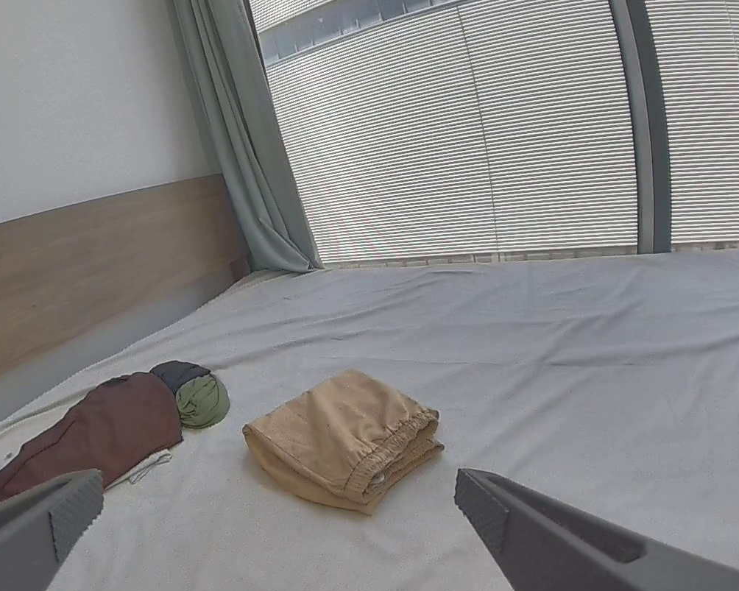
Q1. quick check: pixel <388, 53> or pixel <207, 175> closer to cam?
A1. Pixel <388, 53>

Q2. quick check: pixel <46, 444> or pixel <609, 296> closer to cam?
A2. Pixel <46, 444>

Q3. quick check: pixel <185, 484> or pixel <451, 329> closer to cam?
A3. Pixel <185, 484>

Q4. Guess how far pixel <329, 90> is from the lens. Give it in cm.
A4. 139.9 cm

Q5. how far between pixel <207, 175> and pixel <609, 296>
Give it in cm.
A5. 154.1 cm

Q6. Estimate the real-world distance between pixel <46, 444> and pixel <185, 484>. Give it in cm.
A6. 31.1 cm

